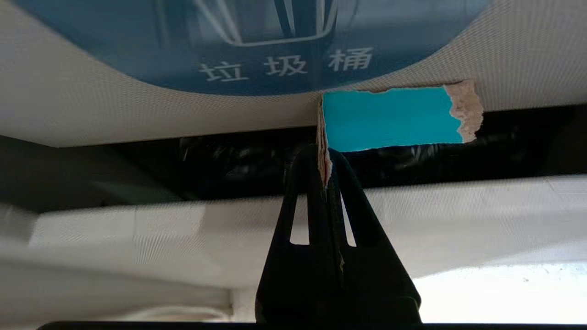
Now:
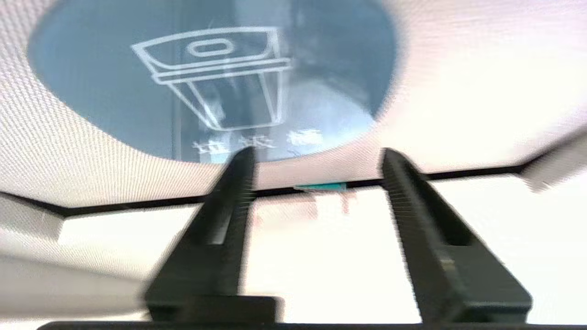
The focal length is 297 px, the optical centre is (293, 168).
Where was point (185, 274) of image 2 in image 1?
on the gripper
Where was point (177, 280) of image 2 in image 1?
on the gripper
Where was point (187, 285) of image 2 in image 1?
on the gripper
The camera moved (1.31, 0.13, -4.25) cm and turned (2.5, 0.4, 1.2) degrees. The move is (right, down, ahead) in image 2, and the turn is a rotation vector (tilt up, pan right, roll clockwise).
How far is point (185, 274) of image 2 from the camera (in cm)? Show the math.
Match in image 1: it moves with the camera, so can't triangulate
Estimated depth ≈ 7.4 cm
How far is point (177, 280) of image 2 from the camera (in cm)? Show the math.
Match in image 1: it moves with the camera, so can't triangulate
Estimated depth ≈ 7.2 cm
